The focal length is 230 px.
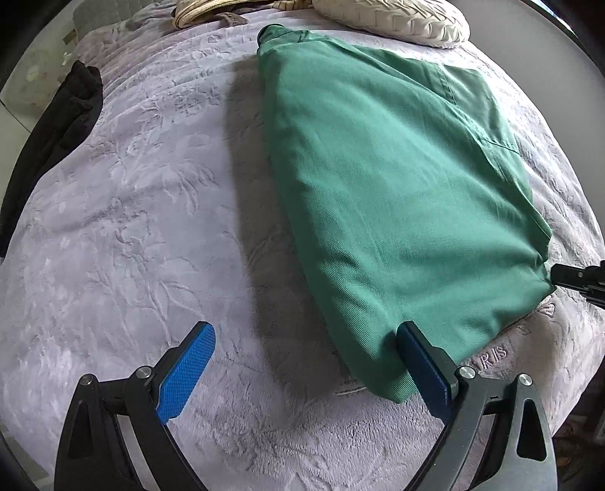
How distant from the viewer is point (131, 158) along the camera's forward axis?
0.698 ft

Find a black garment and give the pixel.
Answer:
[56, 125]

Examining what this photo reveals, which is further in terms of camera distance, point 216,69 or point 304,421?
point 216,69

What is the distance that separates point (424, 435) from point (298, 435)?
10.0 cm

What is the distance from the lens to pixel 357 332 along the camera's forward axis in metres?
0.109

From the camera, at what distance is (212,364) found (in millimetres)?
149

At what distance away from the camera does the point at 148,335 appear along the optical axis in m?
0.150

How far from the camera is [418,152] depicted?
14.7 cm

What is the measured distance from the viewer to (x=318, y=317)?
0.157 meters

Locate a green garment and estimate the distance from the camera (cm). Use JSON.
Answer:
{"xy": [397, 181], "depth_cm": 13.6}

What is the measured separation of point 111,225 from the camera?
18.7cm

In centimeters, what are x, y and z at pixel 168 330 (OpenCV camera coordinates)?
(-10.5, 5.8, 15.3)

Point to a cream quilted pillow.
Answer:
[397, 19]

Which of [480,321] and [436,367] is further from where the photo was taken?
[480,321]

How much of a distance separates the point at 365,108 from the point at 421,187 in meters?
0.074

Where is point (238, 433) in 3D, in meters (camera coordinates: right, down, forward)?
(-0.049, 0.136, 0.136)

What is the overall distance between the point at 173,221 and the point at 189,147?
0.289 ft

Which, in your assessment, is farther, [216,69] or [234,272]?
[216,69]

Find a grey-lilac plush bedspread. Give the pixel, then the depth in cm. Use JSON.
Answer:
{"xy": [132, 226], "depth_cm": 18.4}

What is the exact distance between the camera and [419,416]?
130 millimetres

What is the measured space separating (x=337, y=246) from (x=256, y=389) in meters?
0.116
